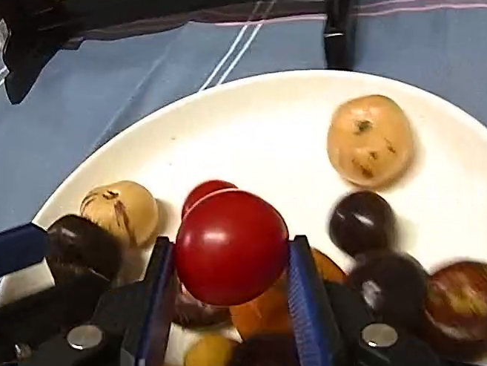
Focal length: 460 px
A vertical partition drawn in the image halfway between the dark brown fruit at (472, 298) and the red tomato at (233, 240) splits the picture in two. Which part holds the red tomato at (233, 240): left or right?
left
Someone told to hand over the right one of the red tomato at (233, 240) and the dark brown fruit at (472, 298), as seen in this photo, gives the red tomato at (233, 240). Was that wrong?
yes
